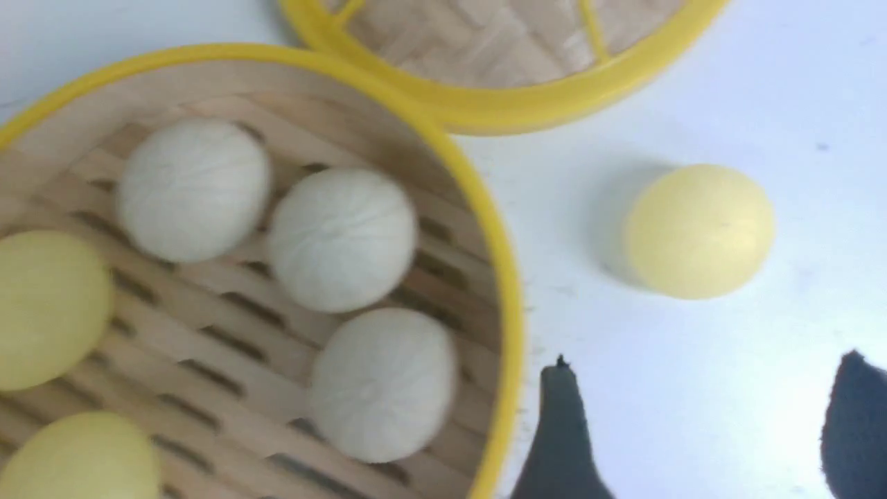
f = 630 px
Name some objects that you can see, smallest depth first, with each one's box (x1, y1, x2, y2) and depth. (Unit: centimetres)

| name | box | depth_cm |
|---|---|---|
| yellow bun | [0, 412, 161, 499] | 20.8 |
| yellow bun | [0, 231, 113, 390] | 21.4 |
| yellow bun | [625, 165, 775, 299] | 22.6 |
| bamboo steamer basket | [0, 44, 523, 499] | 24.1 |
| bamboo steamer lid | [281, 0, 727, 134] | 25.5 |

